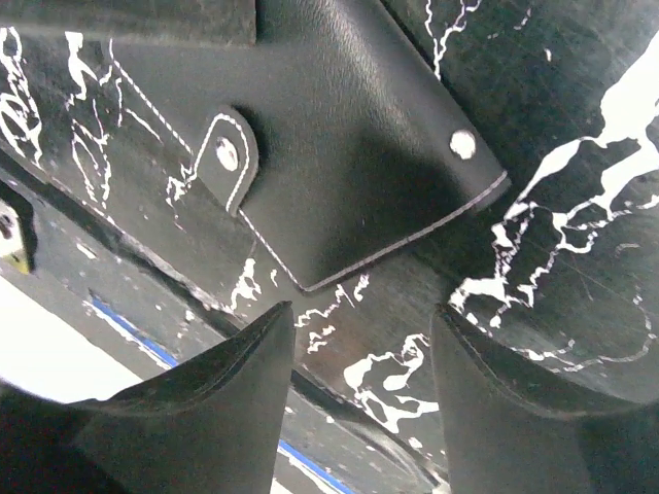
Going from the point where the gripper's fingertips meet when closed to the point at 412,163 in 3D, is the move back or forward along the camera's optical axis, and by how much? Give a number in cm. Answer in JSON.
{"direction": "back", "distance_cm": 3.8}

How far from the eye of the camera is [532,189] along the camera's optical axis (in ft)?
0.379

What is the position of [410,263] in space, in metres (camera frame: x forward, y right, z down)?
(0.151, 0.028, 0.006)

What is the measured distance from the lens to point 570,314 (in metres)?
0.130

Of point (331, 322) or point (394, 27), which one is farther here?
point (331, 322)

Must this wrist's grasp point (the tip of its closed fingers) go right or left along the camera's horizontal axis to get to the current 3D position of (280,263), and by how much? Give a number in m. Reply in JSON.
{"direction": "left", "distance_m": 0.028}

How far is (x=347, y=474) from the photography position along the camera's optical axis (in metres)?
0.273

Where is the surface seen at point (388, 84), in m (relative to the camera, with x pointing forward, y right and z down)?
(0.105, 0.014, -0.039)

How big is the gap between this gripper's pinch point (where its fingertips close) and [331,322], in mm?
45

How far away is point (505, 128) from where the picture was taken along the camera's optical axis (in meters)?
0.110

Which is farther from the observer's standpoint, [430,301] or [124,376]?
[124,376]

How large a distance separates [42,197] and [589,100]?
0.901 ft

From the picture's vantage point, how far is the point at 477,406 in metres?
0.085

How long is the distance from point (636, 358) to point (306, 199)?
0.112 m

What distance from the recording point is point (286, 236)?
0.489 ft

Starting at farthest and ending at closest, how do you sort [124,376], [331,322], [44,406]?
[124,376], [331,322], [44,406]

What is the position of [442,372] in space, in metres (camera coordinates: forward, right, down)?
(0.124, 0.032, 0.036)

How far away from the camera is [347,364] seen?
0.202 meters

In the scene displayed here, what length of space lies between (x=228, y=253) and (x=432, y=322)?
9.8 cm

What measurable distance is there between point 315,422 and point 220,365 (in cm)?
18.1

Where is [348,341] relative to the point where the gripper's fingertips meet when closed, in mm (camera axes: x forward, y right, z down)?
(44, -2, 20)

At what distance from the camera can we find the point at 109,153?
0.656 feet

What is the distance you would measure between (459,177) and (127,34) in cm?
7.7

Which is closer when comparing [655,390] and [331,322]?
[655,390]

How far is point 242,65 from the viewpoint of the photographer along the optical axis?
12.1 centimetres

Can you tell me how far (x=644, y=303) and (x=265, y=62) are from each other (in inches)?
4.81

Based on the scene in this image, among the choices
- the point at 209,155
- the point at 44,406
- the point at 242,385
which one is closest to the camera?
the point at 44,406
